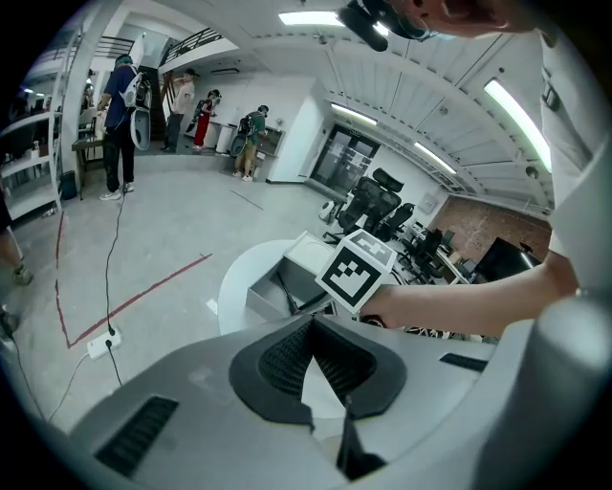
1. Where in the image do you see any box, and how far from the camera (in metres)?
(x=272, y=293), 0.29 metres
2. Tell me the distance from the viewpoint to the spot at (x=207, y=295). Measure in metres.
0.80
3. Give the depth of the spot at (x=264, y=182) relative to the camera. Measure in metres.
3.23
